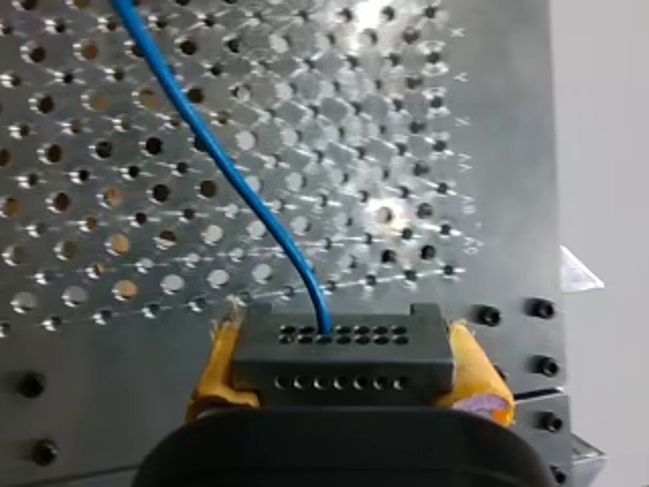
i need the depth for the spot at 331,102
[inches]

I'd estimate 10.9 in.

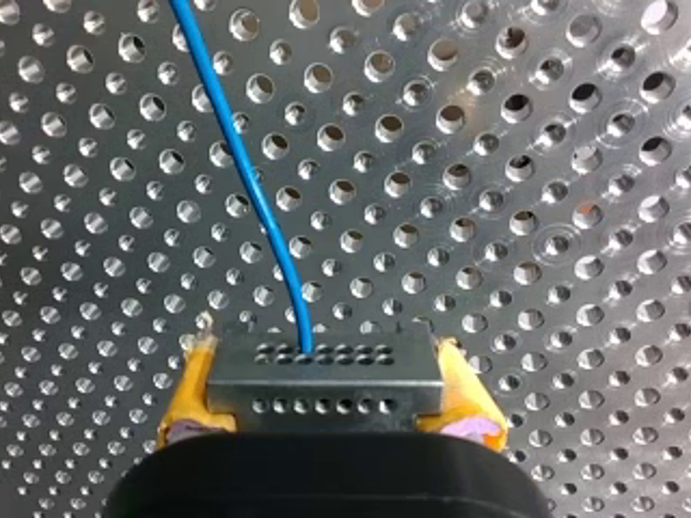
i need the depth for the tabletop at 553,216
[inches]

I'd estimate 8.9 in.

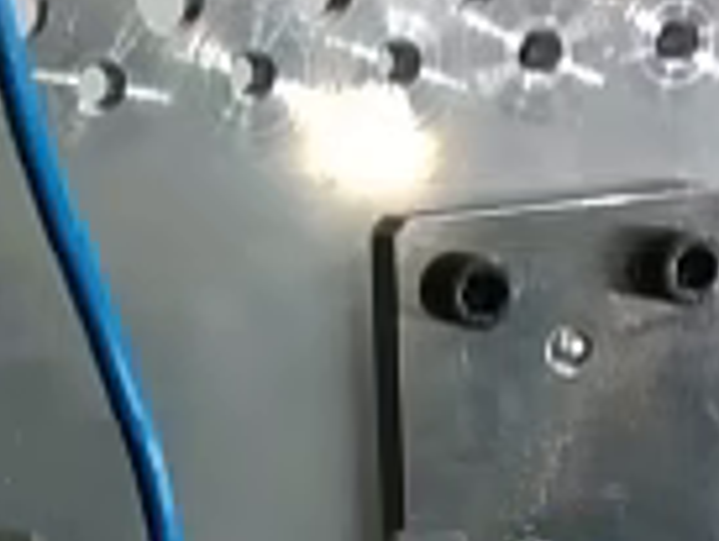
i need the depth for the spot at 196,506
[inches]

I'd estimate 8.4 in.

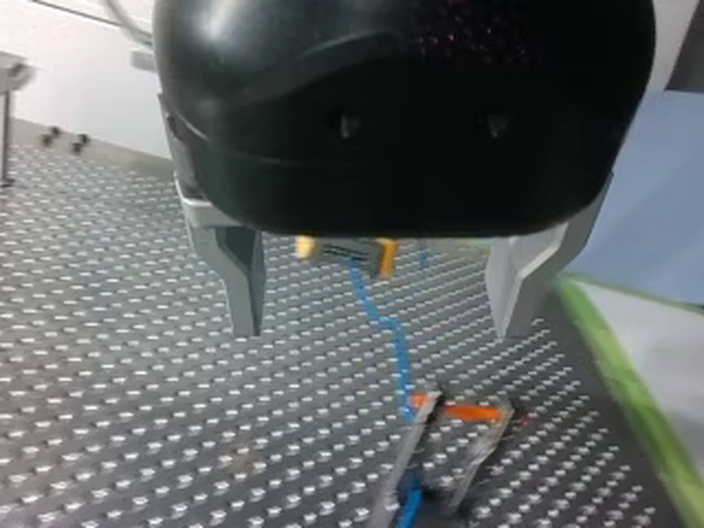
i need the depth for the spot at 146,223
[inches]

I'd estimate 23.5 in.

